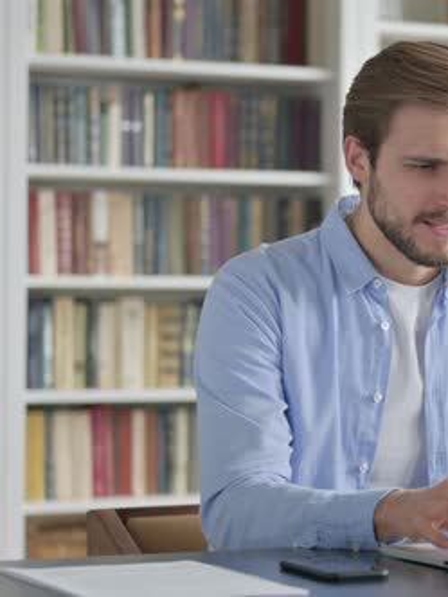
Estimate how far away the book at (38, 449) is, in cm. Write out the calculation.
Edges: (37, 408), (37, 501)
True size ≈ 23.0 cm
Size in pixels = 501 − 408 = 93 px
Focal length ≈ 2930 px
Depth = focal length × true size / size in pixels = 2930 × 23.0 / 93 = 724.6 cm
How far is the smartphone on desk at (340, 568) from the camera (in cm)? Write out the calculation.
Edges: (280, 569), (387, 569)
True size ≈ 11.2 cm
Size in pixels = 387 − 280 = 107 px
Depth = focal length × true size / size in pixels = 2930 × 11.2 / 107 = 306.7 cm
